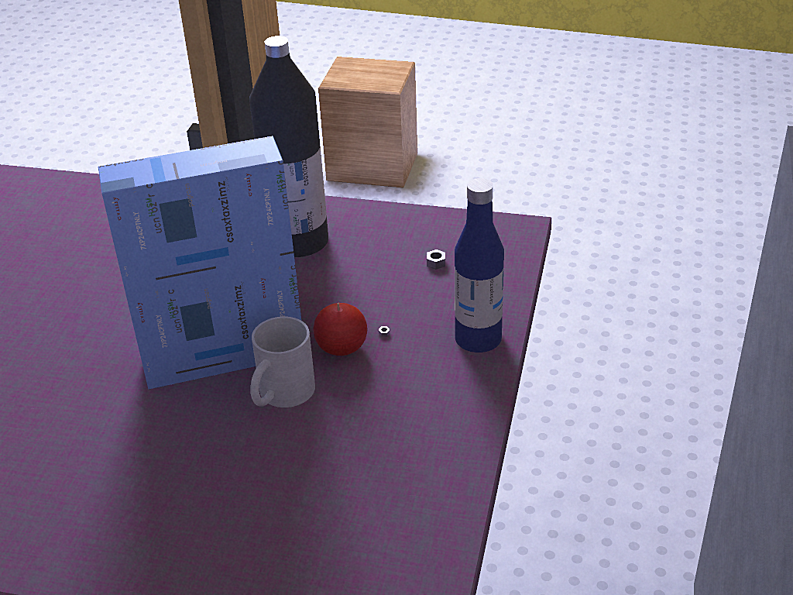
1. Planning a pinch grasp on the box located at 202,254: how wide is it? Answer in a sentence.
The real width of the box located at 202,254 is roughly 0.20 metres.
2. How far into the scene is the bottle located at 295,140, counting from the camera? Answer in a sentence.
Seen from the camera, the bottle located at 295,140 lies at a depth of 1.47 metres.
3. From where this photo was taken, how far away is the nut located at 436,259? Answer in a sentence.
The distance between the lens and the nut located at 436,259 is 1.55 metres.
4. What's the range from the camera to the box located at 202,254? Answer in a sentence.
From the lens, the box located at 202,254 is about 1.28 metres away.
